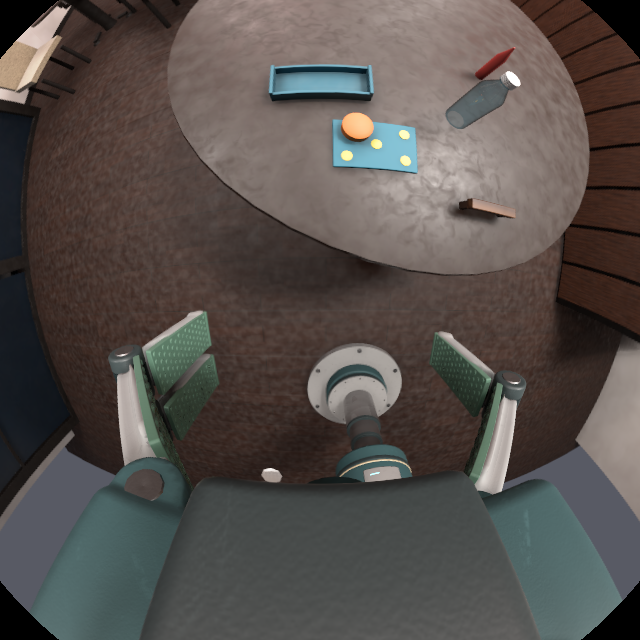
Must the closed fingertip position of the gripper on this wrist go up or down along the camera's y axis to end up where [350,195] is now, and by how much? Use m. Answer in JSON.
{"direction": "up", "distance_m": 0.247}

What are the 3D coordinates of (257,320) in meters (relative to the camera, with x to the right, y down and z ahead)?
(-0.336, 0.003, 1.312)

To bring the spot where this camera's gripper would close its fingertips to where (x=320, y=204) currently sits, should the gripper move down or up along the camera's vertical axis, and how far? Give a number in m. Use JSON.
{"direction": "up", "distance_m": 0.230}

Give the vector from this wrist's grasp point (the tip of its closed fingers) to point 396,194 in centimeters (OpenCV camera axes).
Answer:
(14.0, -25.5, 23.3)

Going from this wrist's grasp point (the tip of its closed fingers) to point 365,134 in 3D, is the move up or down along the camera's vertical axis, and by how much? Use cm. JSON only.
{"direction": "up", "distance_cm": 34.5}

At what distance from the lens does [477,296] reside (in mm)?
1262

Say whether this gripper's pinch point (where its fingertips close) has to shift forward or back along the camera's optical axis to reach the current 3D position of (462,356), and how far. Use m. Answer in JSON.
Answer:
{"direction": "back", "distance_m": 0.042}

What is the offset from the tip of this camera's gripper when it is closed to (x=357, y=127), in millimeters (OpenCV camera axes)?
(63, -356, 164)

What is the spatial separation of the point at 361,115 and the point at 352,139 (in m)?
0.05

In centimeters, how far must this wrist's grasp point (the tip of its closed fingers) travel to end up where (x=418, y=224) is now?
37.3

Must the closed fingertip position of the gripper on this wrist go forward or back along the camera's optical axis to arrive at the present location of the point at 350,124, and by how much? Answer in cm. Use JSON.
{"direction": "forward", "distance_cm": 16.2}

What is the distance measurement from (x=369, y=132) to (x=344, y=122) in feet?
0.15

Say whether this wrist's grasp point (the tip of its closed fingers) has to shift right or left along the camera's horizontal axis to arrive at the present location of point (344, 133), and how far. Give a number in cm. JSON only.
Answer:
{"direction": "right", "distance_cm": 4.1}

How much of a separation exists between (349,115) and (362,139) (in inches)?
2.05

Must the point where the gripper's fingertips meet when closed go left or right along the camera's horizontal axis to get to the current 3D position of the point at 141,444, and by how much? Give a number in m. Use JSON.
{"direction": "left", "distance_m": 0.054}

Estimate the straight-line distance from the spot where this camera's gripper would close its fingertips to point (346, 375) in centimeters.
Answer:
114.6

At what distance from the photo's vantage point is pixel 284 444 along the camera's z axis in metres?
1.62

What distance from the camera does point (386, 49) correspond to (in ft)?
0.94

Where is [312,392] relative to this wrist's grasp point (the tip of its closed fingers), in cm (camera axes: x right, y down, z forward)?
(-4.6, 40.1, 123.6)

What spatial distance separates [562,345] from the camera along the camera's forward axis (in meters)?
1.39
